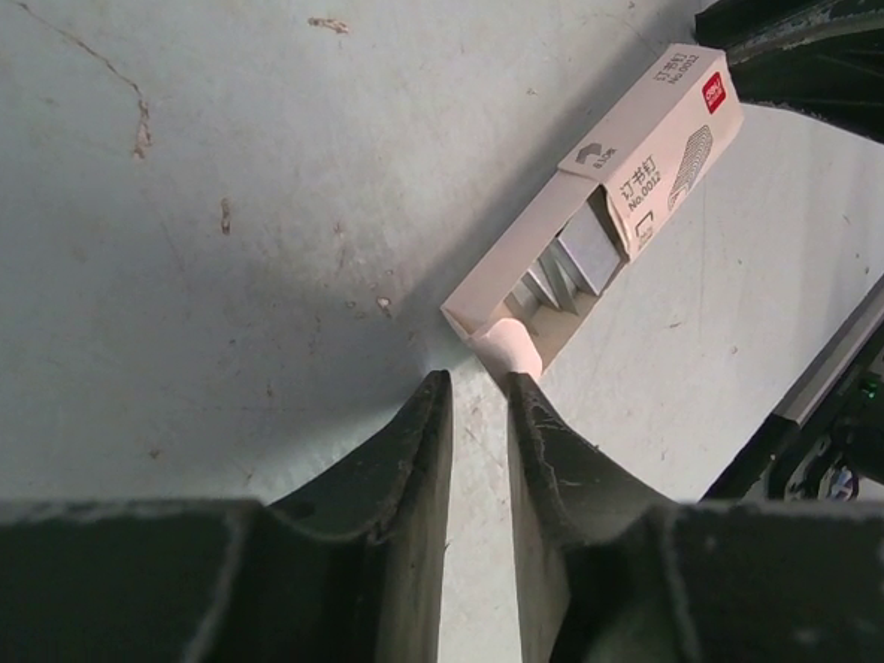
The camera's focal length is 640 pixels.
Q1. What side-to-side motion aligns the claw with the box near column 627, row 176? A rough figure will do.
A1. Right 0.04 meters

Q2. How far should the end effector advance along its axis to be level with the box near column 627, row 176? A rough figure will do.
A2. 0.04 meters

